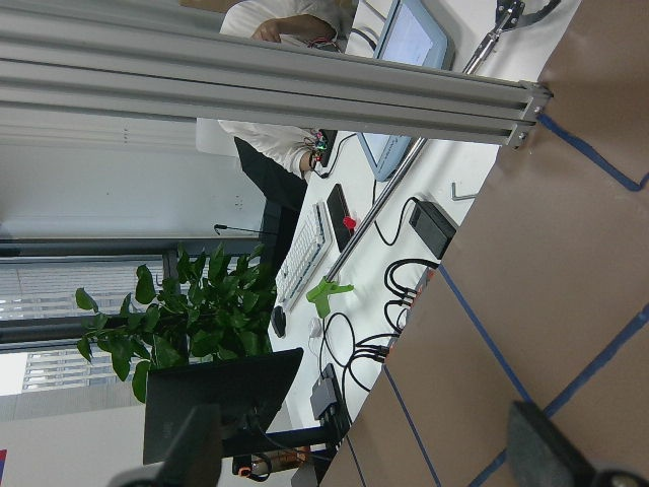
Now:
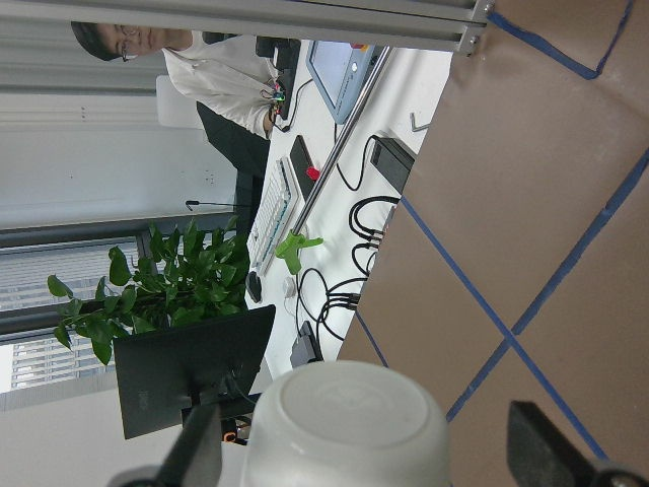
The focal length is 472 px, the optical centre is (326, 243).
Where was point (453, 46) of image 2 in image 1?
[502, 140]
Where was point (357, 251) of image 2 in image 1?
[389, 307]
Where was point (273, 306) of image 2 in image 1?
[301, 350]
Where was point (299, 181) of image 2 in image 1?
[334, 227]
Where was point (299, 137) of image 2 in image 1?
[338, 186]
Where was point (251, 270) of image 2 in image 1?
[278, 304]
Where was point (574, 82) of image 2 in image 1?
[617, 191]
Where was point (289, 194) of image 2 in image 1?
[323, 238]
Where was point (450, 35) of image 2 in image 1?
[499, 130]
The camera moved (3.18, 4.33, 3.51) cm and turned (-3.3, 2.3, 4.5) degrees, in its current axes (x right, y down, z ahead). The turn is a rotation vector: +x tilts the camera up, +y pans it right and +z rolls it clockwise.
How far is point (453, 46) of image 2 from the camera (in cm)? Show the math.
Same point in image 1: (502, 140)
Lens distortion: small
Without the rotation = (502, 140) rotated by (3.3, -2.3, -4.5) degrees = (474, 100)
Parallax in y = 100 - 46 = 54 px
Pixels from centre = 100 - 243 = -143 px
Depth = (focal length · move down - pixels from centre · move ahead) / parallax = (472 · 4.33 - (-143) · 3.51) / 54 = (2043.76 - (-501.93)) / 54 = 2545.69 / 54 = 47.1 cm
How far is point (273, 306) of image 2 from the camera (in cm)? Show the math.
Same point in image 1: (301, 350)
Lens distortion: small
Without the rotation = (301, 350) rotated by (3.3, -2.3, -4.5) degrees = (290, 324)
Parallax in y = 324 - 306 = 18 px
Pixels from centre = 324 - 243 = 81 px
Depth = (focal length · move down - pixels from centre · move ahead) / parallax = (472 · 4.33 - 81 · 3.51) / 18 = (2043.76 - 284.31) / 18 = 1759.45 / 18 = 97.7 cm
